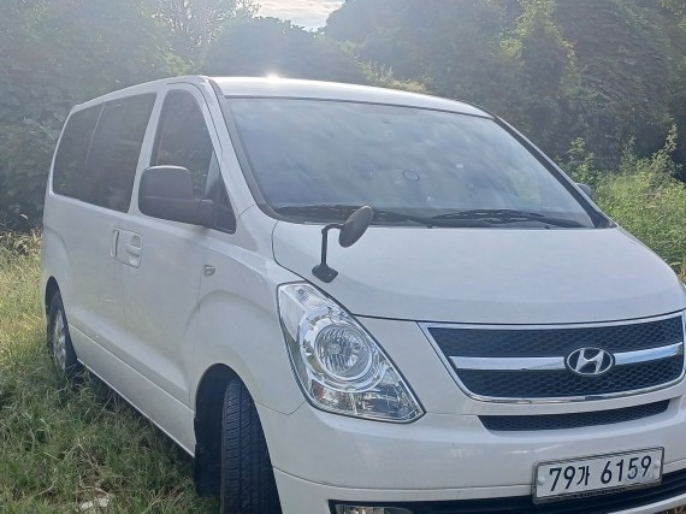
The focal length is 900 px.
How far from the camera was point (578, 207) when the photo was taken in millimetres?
3730

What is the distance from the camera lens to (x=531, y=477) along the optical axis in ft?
8.00

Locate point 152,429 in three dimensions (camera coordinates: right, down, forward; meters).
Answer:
(-0.91, 0.82, 4.34)

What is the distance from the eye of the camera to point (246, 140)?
3421 millimetres

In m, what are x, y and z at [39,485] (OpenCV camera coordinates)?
(-1.21, 0.92, 3.67)

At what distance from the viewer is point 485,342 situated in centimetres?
252

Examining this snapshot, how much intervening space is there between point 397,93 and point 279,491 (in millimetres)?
2212

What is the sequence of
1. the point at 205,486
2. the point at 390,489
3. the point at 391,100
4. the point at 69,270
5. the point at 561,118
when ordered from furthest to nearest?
the point at 561,118, the point at 69,270, the point at 391,100, the point at 205,486, the point at 390,489

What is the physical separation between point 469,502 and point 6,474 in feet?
7.09

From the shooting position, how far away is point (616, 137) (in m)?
21.5

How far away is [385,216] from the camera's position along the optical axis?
10.5ft

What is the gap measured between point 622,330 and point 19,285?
6243 mm

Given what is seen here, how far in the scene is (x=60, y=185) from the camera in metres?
5.52

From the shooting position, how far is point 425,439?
2403 millimetres

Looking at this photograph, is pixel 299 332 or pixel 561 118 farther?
pixel 561 118

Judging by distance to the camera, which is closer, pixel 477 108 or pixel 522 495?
pixel 522 495

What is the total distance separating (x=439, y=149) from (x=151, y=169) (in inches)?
47.2

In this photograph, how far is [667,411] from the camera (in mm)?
2716

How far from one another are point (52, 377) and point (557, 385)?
142 inches

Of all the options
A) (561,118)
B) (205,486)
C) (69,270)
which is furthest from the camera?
(561,118)

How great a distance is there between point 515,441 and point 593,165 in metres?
18.3

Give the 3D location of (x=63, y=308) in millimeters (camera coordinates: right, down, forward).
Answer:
(-1560, 295, 5172)

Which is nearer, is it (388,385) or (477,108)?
(388,385)
